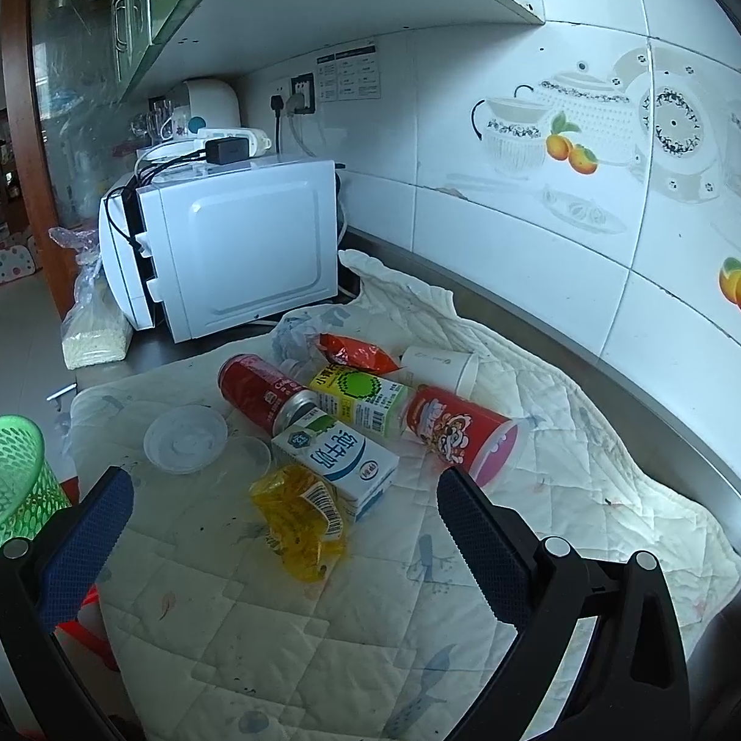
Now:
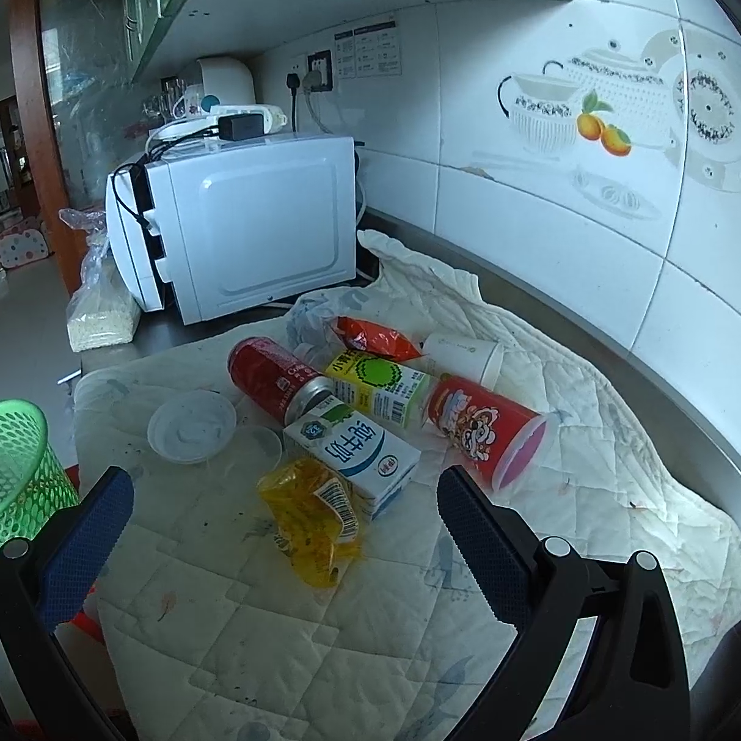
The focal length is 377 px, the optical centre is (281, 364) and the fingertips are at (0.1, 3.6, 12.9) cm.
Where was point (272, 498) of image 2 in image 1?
[262, 502]
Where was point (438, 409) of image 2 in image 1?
[416, 417]
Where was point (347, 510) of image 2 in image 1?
[332, 510]
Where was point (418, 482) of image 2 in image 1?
[398, 486]
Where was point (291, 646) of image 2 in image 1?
[284, 638]
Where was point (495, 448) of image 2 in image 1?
[469, 451]
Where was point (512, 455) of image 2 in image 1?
[485, 457]
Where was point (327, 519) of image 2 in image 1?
[314, 519]
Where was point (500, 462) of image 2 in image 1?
[473, 464]
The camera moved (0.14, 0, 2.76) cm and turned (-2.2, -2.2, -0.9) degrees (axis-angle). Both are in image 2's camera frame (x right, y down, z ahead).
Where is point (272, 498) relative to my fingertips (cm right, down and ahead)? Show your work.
In image 1: (262, 502)
Lens distortion: too large to triangulate
Depth: about 26.3 cm
Right of the camera: about -0.7 cm
Down from the camera: about 9.8 cm
Offset = (right, down, depth) - fingertips = (-0.7, 9.8, 26.3) - (0.1, 3.6, 12.9) = (-0.8, 6.2, 13.4) cm
Between the fingers? no
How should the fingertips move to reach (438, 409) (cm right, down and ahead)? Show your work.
In image 1: (416, 417)
Lens distortion: small
With the camera's turn undone = (416, 417) rotated by (2.2, 2.2, 0.9) degrees = (431, 405)
Parallax in x = 431 - 438 = -7 px, too small to triangulate
Depth: about 33.7 cm
Right of the camera: about 15.1 cm
Down from the camera: about 4.3 cm
Offset = (right, down, depth) - fingertips = (15.1, 4.3, 33.7) - (0.1, 3.6, 12.9) = (15.0, 0.7, 20.8) cm
Between the fingers? no
